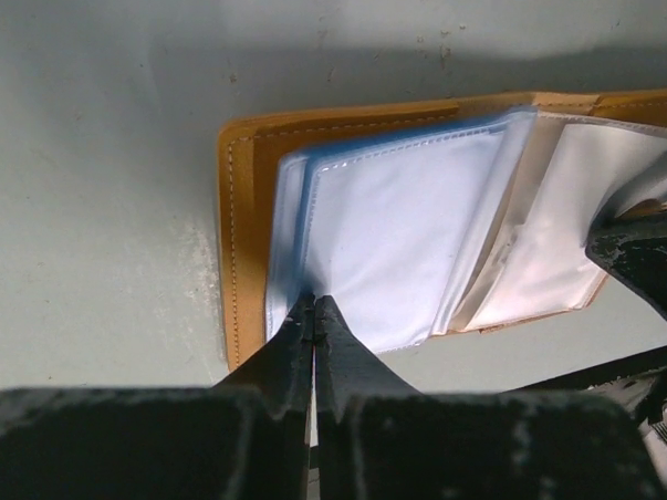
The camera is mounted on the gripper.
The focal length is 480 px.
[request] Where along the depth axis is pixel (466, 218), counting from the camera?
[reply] 14.8 cm
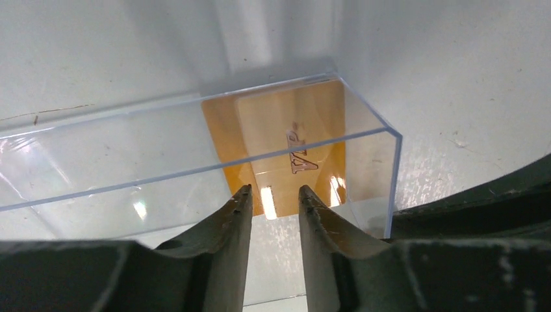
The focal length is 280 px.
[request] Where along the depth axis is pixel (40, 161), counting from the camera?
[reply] 15.3 cm
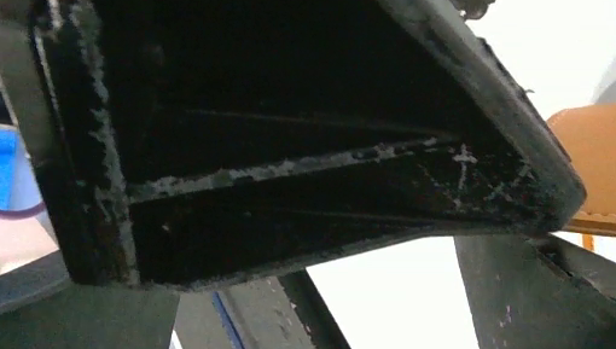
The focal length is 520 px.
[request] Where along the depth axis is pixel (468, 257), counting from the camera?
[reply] 13.5 cm
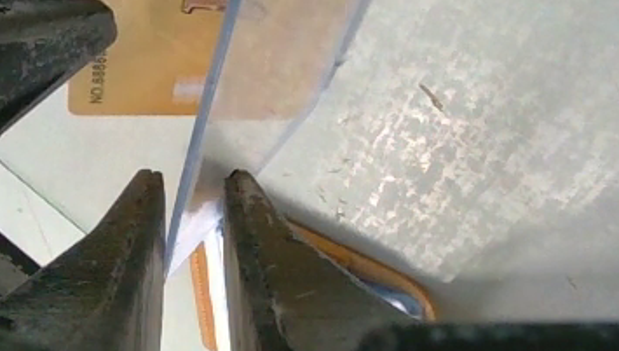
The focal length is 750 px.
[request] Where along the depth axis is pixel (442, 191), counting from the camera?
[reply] 18.6 cm
